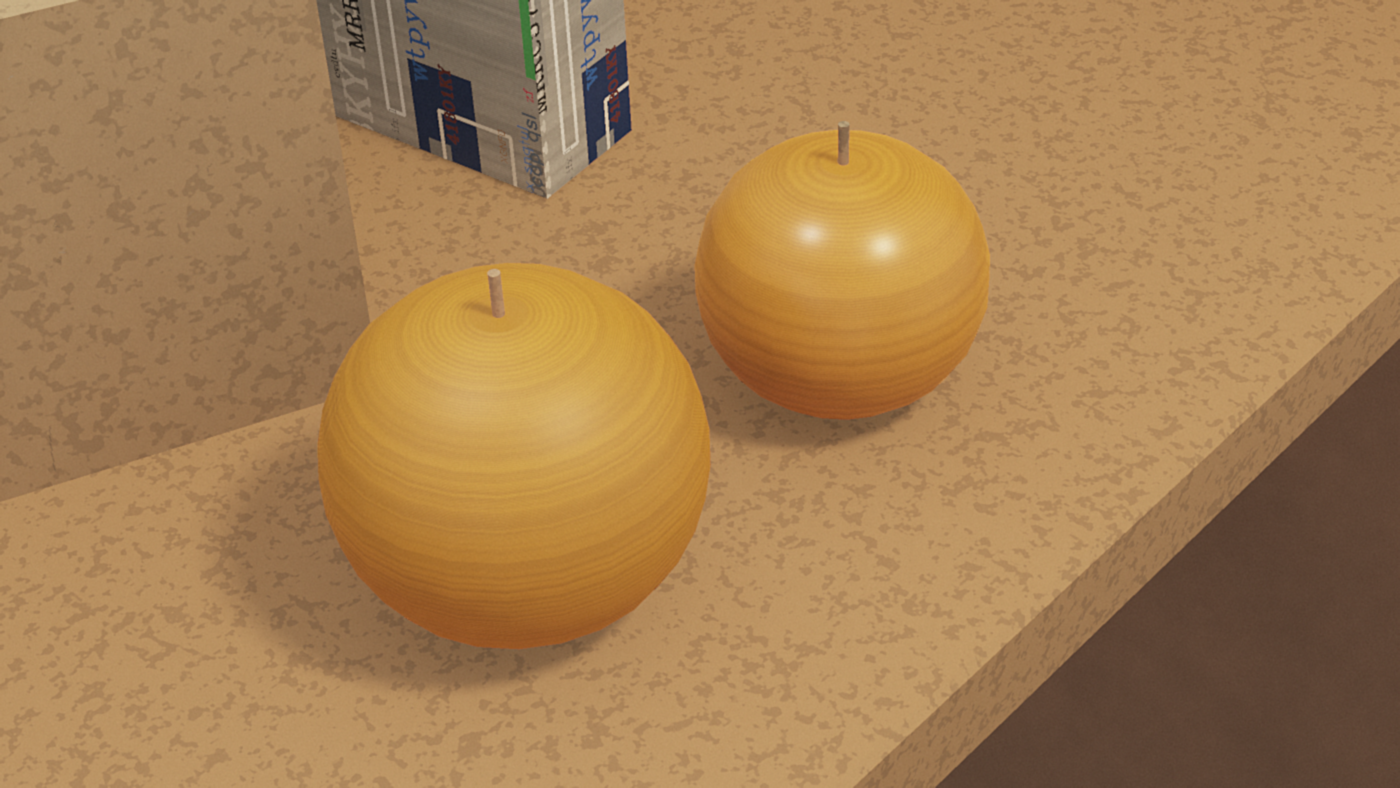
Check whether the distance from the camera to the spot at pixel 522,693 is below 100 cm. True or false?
True
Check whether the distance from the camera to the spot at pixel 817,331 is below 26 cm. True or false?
False
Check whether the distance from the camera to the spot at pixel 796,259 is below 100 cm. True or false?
True
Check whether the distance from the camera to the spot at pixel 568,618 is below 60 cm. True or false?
True
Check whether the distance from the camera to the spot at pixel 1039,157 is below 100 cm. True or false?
True
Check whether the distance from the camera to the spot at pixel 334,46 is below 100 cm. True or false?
True
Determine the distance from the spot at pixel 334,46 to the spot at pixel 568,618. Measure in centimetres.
23.4
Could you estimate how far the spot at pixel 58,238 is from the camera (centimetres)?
47.0
